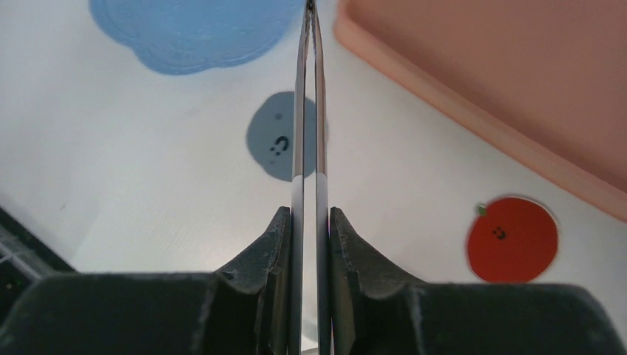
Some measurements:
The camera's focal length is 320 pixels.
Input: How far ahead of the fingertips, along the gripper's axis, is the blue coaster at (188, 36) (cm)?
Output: 24.7
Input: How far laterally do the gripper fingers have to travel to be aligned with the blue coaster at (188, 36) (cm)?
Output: 13.4 left
